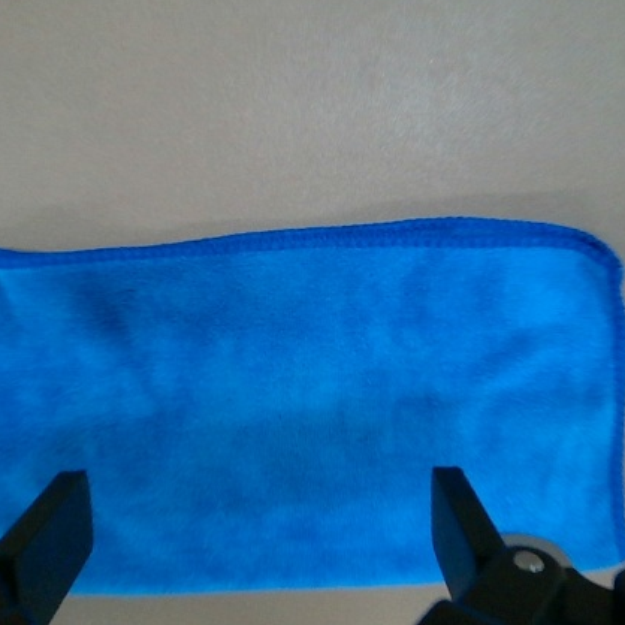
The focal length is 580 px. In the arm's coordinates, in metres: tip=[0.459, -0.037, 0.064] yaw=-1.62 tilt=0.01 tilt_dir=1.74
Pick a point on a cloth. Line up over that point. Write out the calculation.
Cloth: pixel (257, 393)
Where the gripper would land: (273, 400)
Offset right in the picture ≈ -0.006 m
Offset up in the picture ≈ 0.004 m
Picture right, in the arm's axes = (cos(yaw), sin(yaw)) = (cos(-1.62), sin(-1.62)) = (-0.049, -0.999)
Picture up, in the arm's axes = (-sin(yaw), cos(yaw)) = (0.999, -0.049)
Move = offset right * picture right + offset up * picture up = -0.006 * (-0.049, -0.999) + 0.004 * (0.999, -0.049) = (0.004, 0.006) m
New position = tip + move = (0.459, -0.037) + (0.004, 0.006) = (0.463, -0.031) m
Distance to move = sqrt(0.004^2 + 0.006^2) = 0.007 m
Already lined up (within 0.02 m)? 0.007 < 0.02, so yes
